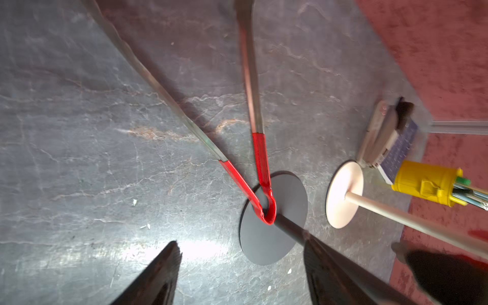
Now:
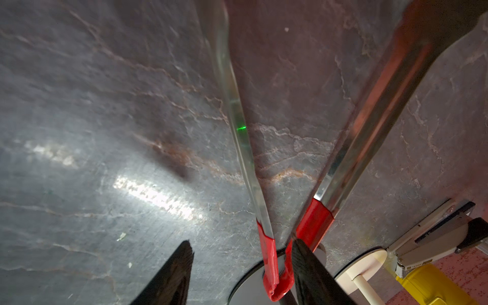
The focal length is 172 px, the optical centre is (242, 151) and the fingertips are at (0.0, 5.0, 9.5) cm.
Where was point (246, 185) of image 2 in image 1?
[199, 140]
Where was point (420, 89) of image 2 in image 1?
[279, 39]
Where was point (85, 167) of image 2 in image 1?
[97, 158]
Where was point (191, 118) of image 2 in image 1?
[144, 109]
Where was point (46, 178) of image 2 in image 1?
[78, 172]
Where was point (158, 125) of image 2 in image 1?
[127, 119]
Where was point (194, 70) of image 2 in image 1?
[133, 82]
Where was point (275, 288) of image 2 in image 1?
[262, 211]
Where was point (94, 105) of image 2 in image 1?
[90, 120]
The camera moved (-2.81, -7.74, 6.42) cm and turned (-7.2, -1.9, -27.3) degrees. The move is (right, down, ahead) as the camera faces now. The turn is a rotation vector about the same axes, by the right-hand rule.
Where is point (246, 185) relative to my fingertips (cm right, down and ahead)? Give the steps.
Same point in image 1: (199, 140)
Lens distortion: small
With the camera's turn undone = (199, 140) rotated by (7.2, 1.9, 27.3) degrees = (219, 101)
Parallax in y = 101 − 185 = -84 px
Pixels from centre = 101 − 151 = -50 px
Depth = (focal length × move down − pixels from centre × move ahead) / parallax = (172 × (-7.74) − (-50) × 6.42) / (-84) = (-1331.28 − (-321)) / (-84) = -1010.28 / (-84) = 12.0 cm
Right of the camera ≈ 0.3 cm
Down from the camera ≈ 2.2 cm
From the fingertips = (right, down, depth) − fingertips = (0.3, 2.2, 12.0) − (0.0, 5.0, 9.5) = (0.3, -2.8, 2.5) cm
Would the fingertips close on that exact spot? no
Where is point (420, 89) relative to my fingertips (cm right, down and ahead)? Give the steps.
Same point in image 1: (279, 39)
Lens distortion: small, but non-square pixels can throw off triangulation
Depth by eye ≈ 14.5 cm
Right of the camera ≈ 15.2 cm
Down from the camera ≈ -4.9 cm
From the fingertips = (right, down, depth) − fingertips = (15.2, -4.9, 14.5) − (0.0, 5.0, 9.5) = (15.2, -9.9, 5.0) cm
Would the fingertips close on that exact spot? no
